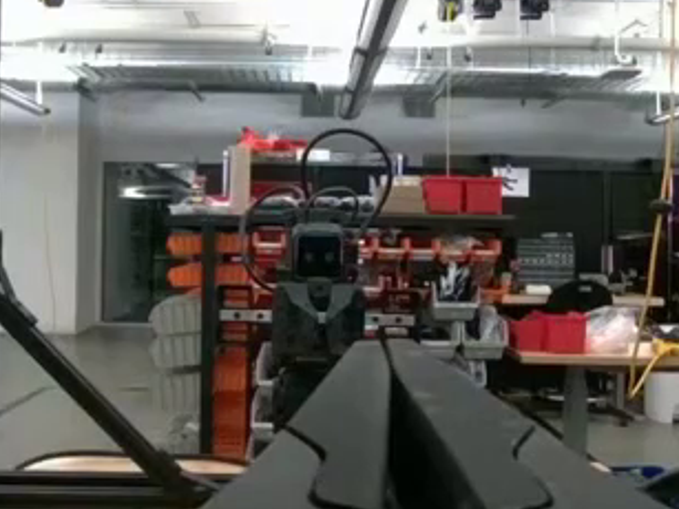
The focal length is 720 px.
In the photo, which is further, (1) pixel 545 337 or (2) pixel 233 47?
(2) pixel 233 47

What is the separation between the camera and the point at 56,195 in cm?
490.8

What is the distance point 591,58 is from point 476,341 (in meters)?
2.89

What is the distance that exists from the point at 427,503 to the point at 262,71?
464.4 cm

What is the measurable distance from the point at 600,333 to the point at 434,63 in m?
2.67

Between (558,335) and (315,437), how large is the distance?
2414 mm

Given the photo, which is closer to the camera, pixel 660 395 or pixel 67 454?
pixel 67 454

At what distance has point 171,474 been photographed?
75.4 centimetres

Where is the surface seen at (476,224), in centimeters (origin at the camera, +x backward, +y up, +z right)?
(-228.4, 9.5, 43.1)

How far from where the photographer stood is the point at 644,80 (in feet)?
15.34

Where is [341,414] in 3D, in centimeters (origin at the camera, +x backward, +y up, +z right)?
(-7.8, -1.7, 0.0)

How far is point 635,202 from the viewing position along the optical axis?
475.4cm

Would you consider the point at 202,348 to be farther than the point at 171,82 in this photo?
No

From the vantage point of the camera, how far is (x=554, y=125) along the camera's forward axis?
4.93 m

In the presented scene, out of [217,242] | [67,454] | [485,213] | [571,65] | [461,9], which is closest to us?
[67,454]

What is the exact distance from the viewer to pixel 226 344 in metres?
2.73

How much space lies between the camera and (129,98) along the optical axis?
16.539 feet

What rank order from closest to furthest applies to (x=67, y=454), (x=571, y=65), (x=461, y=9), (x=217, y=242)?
1. (x=67, y=454)
2. (x=217, y=242)
3. (x=461, y=9)
4. (x=571, y=65)

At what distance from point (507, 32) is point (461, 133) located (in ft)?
2.58

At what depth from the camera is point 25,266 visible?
15.957 ft

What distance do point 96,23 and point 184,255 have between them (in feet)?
7.05

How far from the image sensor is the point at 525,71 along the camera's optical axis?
4.51 meters

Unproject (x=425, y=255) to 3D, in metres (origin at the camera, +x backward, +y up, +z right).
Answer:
(-2.326, -0.003, 0.276)
